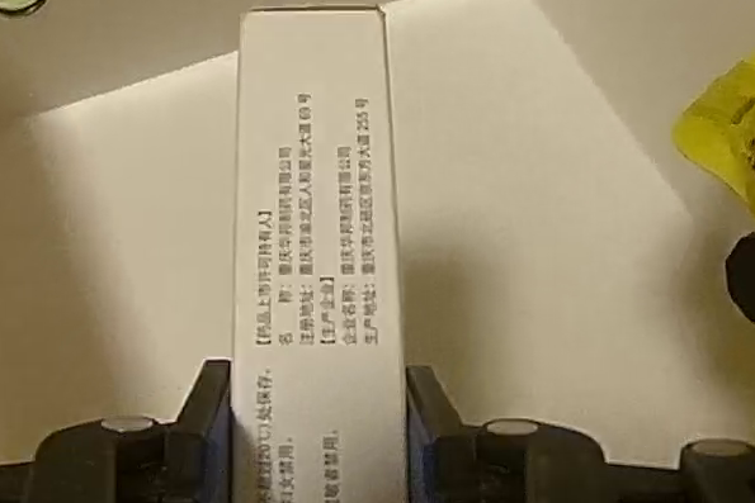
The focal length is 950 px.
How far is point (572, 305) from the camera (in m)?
0.306
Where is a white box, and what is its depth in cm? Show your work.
Location: (320, 413)
Edge pixels: (235, 326), (403, 324)
Apparent size = sqrt((403 - 235)^2 + (326 - 324)^2) = 168 px
Real size ≈ 2.5 cm
Depth = focal length * real size / apparent size = 950 * 2.5 / 168 = 14.1 cm
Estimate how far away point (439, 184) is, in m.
0.332
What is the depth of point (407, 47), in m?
0.369
